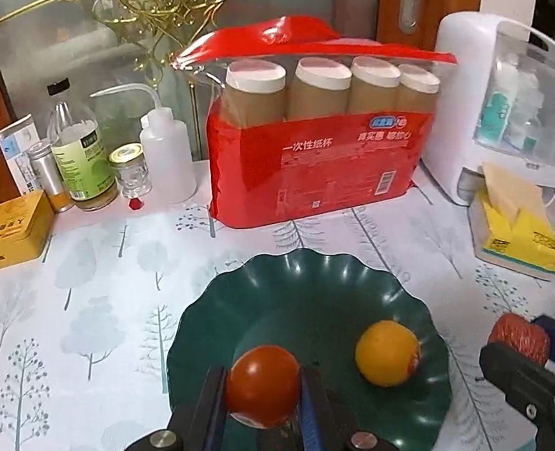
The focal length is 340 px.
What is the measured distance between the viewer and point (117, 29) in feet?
1.329

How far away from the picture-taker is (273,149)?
32.6 cm

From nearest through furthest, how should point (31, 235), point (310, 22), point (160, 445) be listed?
point (160, 445), point (310, 22), point (31, 235)

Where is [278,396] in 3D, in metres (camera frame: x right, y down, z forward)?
(0.001, 0.055, 0.099)

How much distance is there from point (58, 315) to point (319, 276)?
0.289 meters

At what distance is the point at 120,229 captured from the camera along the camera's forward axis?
0.411 m

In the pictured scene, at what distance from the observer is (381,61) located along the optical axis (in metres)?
0.330

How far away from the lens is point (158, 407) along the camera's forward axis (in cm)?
24.0

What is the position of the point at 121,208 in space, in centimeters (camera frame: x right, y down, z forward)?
(-22.0, -3.1, 44.5)

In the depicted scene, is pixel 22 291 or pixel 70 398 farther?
pixel 22 291

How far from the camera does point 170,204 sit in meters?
0.448

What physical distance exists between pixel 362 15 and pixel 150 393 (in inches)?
23.40

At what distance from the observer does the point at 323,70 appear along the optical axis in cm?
30.4

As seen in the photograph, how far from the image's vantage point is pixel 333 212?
1.430 feet

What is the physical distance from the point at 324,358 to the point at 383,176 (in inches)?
9.72

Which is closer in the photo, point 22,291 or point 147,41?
point 22,291

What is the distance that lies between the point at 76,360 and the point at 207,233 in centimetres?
21.0

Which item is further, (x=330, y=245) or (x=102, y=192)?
(x=102, y=192)

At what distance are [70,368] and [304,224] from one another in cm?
31.2

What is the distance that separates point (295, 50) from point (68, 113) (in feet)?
0.955

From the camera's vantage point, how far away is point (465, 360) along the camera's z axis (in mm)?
278

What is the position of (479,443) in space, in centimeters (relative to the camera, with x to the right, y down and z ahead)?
(18.7, 18.0, 21.3)

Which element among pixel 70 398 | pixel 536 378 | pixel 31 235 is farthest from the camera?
pixel 31 235
